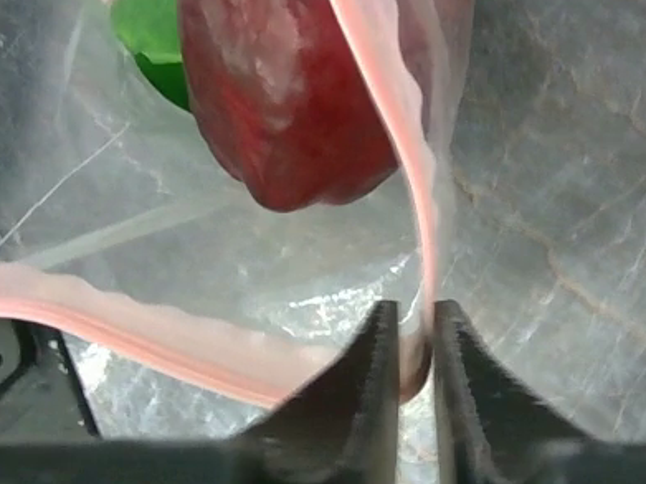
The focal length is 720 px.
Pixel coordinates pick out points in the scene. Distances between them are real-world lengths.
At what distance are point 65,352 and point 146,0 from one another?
0.190m

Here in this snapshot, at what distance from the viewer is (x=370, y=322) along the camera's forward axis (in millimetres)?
128

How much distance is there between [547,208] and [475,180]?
0.097ft

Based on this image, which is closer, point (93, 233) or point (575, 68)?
point (575, 68)

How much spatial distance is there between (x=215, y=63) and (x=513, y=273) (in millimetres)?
132

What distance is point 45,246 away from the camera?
0.363 meters

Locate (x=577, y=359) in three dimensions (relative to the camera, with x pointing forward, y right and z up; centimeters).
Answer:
(22.5, 8.3, -3.8)

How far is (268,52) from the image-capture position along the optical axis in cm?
15.2

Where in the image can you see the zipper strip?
(364, 32)

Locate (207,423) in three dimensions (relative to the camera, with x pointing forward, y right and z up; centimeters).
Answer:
(29.8, -4.5, -7.3)

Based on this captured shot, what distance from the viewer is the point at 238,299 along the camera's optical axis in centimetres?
30.0

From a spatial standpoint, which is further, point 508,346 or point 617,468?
point 508,346

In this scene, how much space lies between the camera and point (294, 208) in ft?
0.564

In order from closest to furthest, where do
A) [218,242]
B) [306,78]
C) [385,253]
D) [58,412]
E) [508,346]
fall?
[306,78] → [508,346] → [385,253] → [218,242] → [58,412]

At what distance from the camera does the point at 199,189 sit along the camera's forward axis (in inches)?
12.72

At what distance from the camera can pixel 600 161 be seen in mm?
233

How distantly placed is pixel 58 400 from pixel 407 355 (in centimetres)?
26.9

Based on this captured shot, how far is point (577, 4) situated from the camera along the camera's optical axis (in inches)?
9.70
